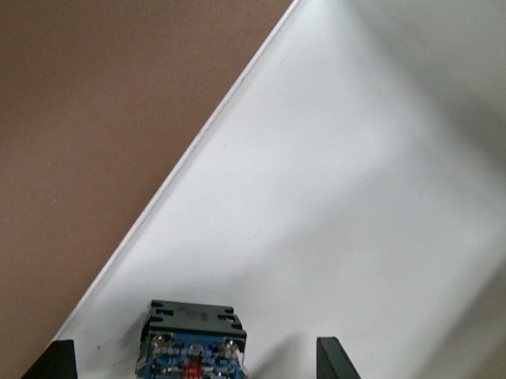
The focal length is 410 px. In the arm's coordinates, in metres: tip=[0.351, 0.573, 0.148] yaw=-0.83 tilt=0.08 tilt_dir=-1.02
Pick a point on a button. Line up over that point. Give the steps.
Button: pixel (188, 374)
Spot straight below the gripper: (196, 345)
Error right in the picture ≈ -0.003 m
Error up in the picture ≈ 0.007 m (as if seen from straight overhead; perspective puts the point's pixel below the landing spot)
Picture right, in the arm's axes = (cos(yaw), sin(yaw)) = (cos(-0.83), sin(-0.83)) = (0.675, -0.738)
Picture up, in the arm's axes = (-sin(yaw), cos(yaw)) = (0.738, 0.675)
Move = error right × picture right + error up × picture up = -0.003 × (0.675, -0.738) + 0.007 × (0.738, 0.675) = (0.003, 0.007) m
New position = tip + move = (0.351, 0.573) + (0.003, 0.007) = (0.354, 0.580) m
Length of the move = √(0.003² + 0.007²) = 0.008 m
Lined up before moving (within 0.02 m)? 0.008 < 0.02, so yes
